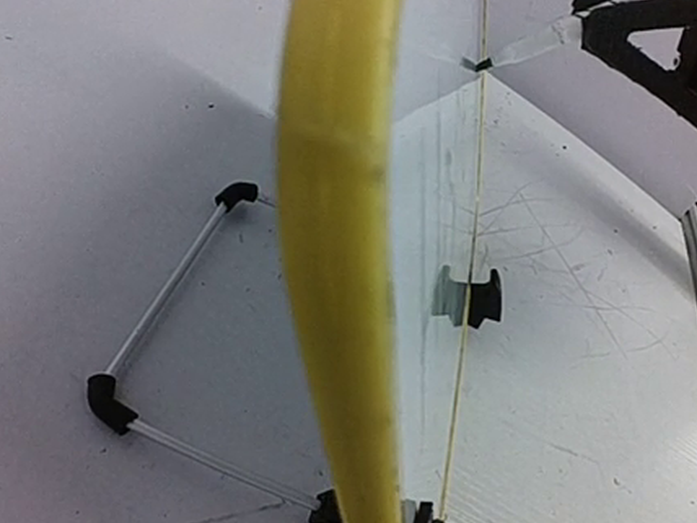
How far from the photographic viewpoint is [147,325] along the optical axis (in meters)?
0.238

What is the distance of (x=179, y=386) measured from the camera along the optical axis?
0.226 m

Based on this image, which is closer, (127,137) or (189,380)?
(189,380)

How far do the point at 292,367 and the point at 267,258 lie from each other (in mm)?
67

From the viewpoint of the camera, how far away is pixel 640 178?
2.237ft

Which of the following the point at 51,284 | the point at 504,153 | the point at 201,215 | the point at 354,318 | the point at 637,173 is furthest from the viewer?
the point at 637,173

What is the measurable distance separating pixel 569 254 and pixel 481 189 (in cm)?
9.3

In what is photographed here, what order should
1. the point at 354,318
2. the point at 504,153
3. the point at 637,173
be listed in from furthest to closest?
the point at 637,173
the point at 504,153
the point at 354,318

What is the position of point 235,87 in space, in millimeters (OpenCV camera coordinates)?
(-86, -129, 395)

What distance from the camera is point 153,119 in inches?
13.06

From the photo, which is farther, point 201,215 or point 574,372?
point 574,372

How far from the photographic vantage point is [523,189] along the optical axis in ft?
1.583

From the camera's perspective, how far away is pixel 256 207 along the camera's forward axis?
320mm

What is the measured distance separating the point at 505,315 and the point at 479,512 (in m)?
0.144

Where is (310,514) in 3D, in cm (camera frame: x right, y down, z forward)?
(-1.7, 10.3, 21.1)

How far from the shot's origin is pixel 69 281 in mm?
234

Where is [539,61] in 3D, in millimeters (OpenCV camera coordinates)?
(244, -261, 656)

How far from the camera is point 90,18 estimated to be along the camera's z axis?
378mm

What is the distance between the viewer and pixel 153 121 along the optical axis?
330mm

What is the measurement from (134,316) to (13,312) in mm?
56

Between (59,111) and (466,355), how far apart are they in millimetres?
285

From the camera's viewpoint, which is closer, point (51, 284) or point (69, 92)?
point (51, 284)

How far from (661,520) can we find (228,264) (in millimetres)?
301
